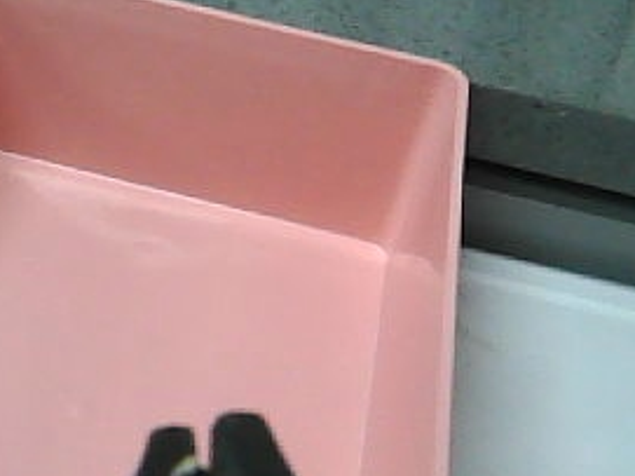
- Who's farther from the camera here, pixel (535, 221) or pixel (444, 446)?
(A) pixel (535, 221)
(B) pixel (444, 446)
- (A) pixel (535, 221)
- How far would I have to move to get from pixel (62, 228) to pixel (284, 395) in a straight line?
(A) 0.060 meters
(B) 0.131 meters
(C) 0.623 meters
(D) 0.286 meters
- (B) 0.131 meters
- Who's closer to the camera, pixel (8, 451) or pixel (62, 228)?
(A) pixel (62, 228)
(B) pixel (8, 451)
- (B) pixel (8, 451)
